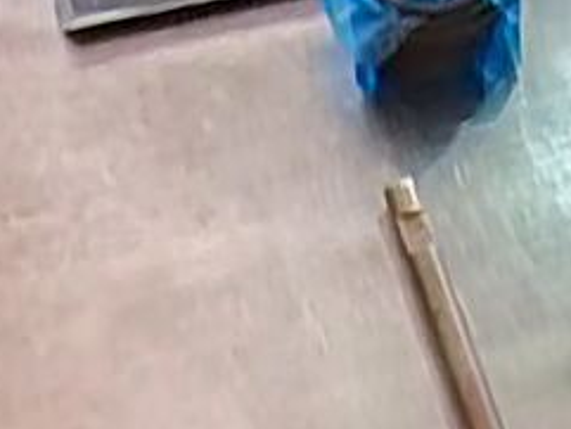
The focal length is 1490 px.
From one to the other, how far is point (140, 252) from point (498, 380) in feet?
0.45

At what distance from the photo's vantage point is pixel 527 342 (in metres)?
0.52

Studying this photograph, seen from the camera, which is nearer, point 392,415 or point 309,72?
point 392,415

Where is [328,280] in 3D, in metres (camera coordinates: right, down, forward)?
(0.015, 0.024, 0.534)

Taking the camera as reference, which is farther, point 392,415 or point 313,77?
point 313,77

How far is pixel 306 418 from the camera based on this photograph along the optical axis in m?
0.51

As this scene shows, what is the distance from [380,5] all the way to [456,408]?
0.503 feet

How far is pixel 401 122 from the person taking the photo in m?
0.58

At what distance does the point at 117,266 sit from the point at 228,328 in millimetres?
49

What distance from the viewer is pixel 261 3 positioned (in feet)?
2.00

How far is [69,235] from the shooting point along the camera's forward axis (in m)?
0.56

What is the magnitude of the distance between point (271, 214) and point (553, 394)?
123mm

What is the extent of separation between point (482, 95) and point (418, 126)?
2.8 cm

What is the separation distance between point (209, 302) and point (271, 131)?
77 mm

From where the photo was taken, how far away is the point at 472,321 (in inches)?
20.61

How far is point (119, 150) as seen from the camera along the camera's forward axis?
582 mm

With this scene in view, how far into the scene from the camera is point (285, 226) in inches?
21.54

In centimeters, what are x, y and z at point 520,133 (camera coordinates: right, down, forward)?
(8.9, -3.1, 56.6)

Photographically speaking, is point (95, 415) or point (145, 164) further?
point (145, 164)

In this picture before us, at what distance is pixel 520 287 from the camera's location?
0.53 m

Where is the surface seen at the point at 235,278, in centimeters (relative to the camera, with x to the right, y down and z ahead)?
(-1.8, 2.3, 53.9)
